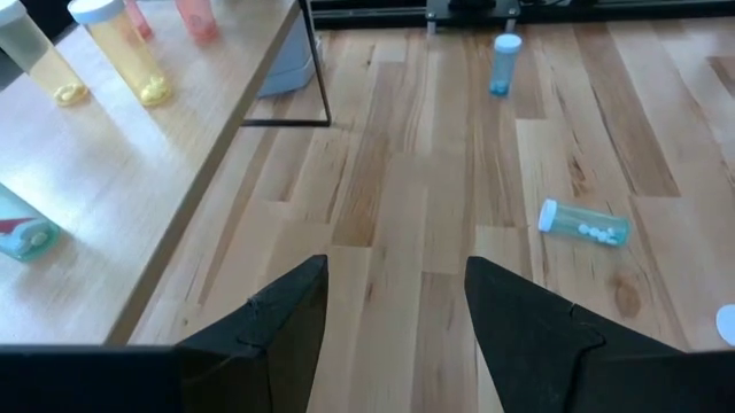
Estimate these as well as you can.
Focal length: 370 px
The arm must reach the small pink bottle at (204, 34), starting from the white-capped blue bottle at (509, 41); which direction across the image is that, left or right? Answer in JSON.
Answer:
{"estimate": "left"}
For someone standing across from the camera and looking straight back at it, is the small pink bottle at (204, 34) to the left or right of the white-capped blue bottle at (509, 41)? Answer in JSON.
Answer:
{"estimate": "right"}
